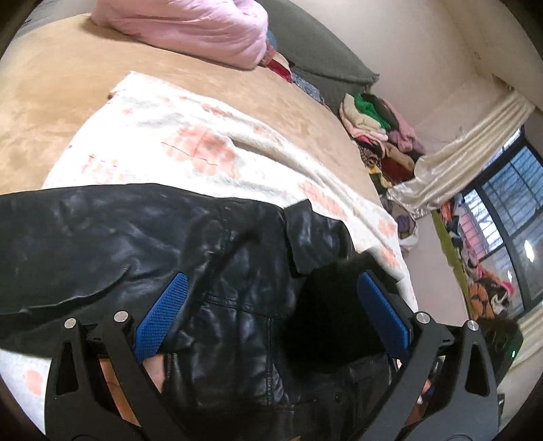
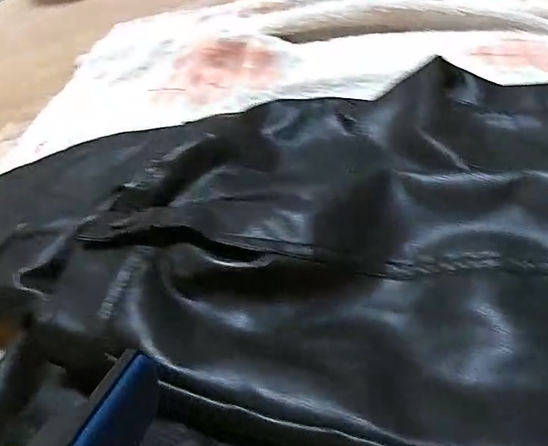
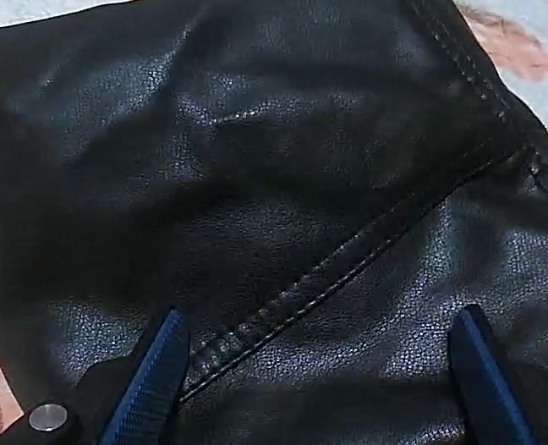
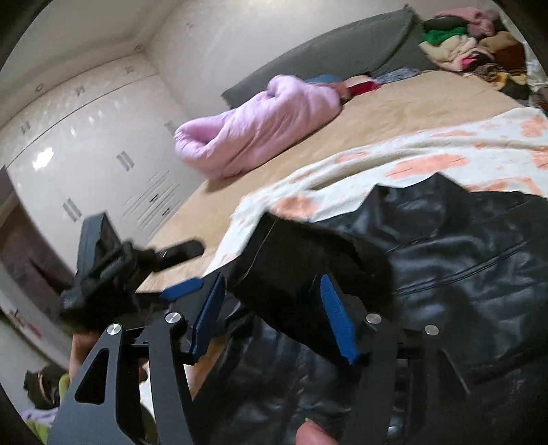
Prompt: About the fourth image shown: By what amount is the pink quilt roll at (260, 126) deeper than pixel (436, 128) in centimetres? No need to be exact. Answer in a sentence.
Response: Depth difference is 47cm.

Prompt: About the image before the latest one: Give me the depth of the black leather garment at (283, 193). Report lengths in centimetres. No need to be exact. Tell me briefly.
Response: About 14cm from the camera.

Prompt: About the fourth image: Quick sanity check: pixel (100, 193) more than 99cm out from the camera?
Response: Yes.

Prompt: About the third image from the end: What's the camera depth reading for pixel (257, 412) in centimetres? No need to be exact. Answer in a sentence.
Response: I'd say 19cm.

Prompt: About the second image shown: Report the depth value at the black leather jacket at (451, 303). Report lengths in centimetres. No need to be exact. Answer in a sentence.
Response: That's 22cm.

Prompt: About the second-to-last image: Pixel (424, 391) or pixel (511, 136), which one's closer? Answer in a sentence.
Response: Pretty sure it's pixel (424, 391).

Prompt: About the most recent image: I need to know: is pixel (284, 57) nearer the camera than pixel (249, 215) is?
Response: No.

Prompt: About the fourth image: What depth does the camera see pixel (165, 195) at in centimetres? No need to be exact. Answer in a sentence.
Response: It's about 216cm away.

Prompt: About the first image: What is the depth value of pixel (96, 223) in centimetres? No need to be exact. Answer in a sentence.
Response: I'd say 15cm.

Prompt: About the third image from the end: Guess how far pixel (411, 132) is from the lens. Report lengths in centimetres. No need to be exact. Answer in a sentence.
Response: That's 30cm.

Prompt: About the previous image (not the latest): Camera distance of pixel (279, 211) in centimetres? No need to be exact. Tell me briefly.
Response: 14cm.

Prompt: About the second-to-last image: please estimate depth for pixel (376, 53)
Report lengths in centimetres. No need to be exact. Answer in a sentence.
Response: It's roughly 16cm from the lens.

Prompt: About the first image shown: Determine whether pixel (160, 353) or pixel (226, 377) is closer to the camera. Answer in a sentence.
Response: That's pixel (160, 353).

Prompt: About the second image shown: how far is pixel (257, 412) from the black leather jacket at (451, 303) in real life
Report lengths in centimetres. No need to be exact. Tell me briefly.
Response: 10cm

